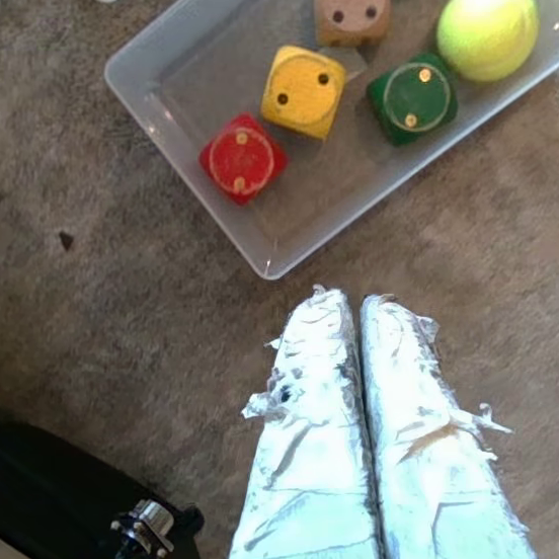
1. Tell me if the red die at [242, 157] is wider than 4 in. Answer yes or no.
No
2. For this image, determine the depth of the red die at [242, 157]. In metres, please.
0.457
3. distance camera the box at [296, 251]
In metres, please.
0.471
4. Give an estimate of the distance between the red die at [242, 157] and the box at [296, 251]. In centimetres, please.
7.6
